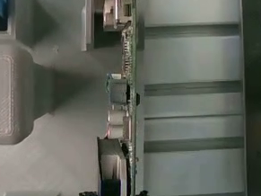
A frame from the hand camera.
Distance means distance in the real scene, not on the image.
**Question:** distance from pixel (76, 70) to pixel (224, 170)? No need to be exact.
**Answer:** About 12 centimetres.

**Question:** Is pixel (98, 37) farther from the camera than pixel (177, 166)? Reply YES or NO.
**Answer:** NO

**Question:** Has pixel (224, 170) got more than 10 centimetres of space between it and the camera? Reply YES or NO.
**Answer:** YES

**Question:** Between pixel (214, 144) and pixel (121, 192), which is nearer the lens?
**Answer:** I'd say pixel (121, 192).

